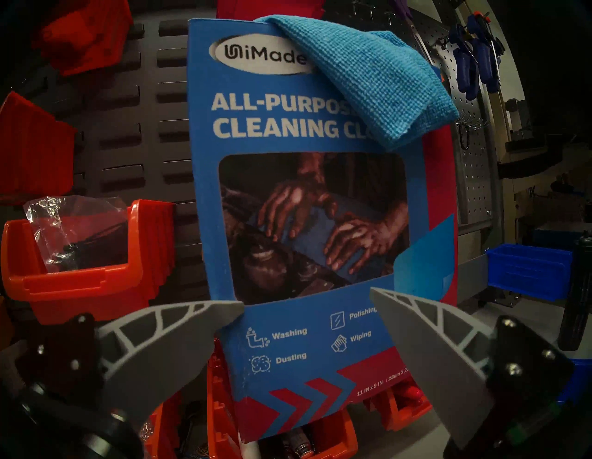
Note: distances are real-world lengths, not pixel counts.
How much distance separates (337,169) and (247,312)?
0.09 m

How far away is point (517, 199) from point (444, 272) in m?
0.84

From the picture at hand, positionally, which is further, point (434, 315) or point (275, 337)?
point (275, 337)

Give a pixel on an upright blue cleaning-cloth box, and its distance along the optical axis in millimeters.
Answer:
[289,127], 105 millimeters

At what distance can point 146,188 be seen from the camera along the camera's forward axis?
24.9 cm

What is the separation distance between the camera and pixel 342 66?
0.321 ft

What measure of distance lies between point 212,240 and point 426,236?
0.13 m

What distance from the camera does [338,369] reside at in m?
0.13

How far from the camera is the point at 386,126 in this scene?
0.341ft

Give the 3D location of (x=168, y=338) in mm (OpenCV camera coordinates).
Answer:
(-41, 35, 67)

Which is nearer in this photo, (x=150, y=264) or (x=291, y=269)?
(x=291, y=269)

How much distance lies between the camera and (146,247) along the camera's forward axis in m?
0.13

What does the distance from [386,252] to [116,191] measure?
0.29 meters

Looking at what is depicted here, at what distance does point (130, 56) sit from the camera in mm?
226

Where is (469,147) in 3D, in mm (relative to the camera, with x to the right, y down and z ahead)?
(385, -183, 441)

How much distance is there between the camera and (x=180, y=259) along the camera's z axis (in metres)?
0.27

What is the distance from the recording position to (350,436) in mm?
145

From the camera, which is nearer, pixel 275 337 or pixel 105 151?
pixel 275 337
